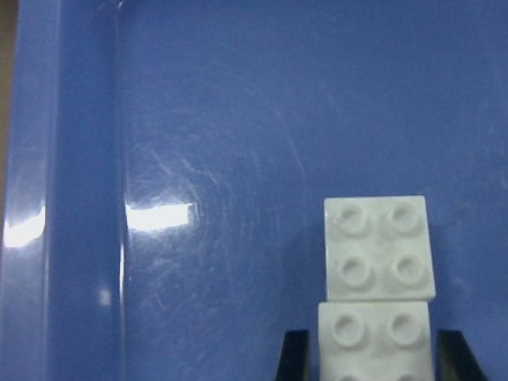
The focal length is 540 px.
Horizontally speaking, is the blue tray at pixel (66,181) right of the tool tip? True or false? false
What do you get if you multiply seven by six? Seven multiplied by six is forty-two.
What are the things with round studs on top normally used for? Building toy structures
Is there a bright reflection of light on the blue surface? Yes, a bright patch of light is reflected on the left side of it.
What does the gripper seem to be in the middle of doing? Grasping or placing a toy block
